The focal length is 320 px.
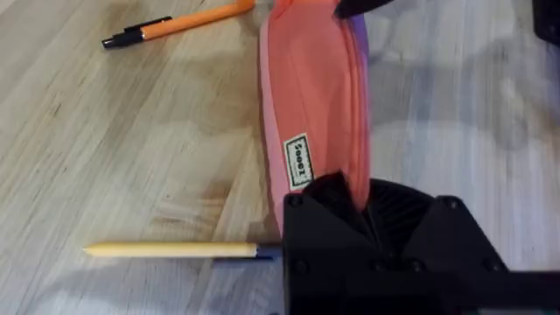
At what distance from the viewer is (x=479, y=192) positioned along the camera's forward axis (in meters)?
0.298

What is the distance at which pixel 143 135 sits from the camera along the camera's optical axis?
25.3 cm

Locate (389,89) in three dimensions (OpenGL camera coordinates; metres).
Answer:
(0.114, 0.072, -0.322)

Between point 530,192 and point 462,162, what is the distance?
7.5 cm

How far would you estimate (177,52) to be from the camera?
0.942ft

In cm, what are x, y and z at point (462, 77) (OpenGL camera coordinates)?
(20.3, 9.2, -35.0)

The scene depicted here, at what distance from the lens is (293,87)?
0.224 m

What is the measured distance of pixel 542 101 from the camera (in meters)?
0.361

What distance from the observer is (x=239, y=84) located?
0.288 m

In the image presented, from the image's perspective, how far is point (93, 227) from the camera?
22.1 centimetres

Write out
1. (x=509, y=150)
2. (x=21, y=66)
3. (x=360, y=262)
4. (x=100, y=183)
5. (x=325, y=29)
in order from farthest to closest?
(x=509, y=150) > (x=21, y=66) > (x=100, y=183) > (x=325, y=29) > (x=360, y=262)

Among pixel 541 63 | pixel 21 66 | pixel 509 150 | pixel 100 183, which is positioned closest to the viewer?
pixel 100 183

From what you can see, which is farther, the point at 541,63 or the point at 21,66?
the point at 541,63

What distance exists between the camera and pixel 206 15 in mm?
298

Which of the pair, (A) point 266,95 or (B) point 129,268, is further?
(A) point 266,95

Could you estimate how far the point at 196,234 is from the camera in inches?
9.19

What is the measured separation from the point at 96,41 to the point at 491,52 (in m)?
0.421

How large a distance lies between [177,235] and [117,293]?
0.051 m

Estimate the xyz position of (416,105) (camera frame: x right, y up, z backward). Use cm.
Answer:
(14.0, 5.6, -32.2)

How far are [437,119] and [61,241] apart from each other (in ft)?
1.108

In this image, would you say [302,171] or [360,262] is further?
[302,171]

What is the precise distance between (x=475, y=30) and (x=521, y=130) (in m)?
0.135

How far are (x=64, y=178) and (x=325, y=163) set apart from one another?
18.6cm
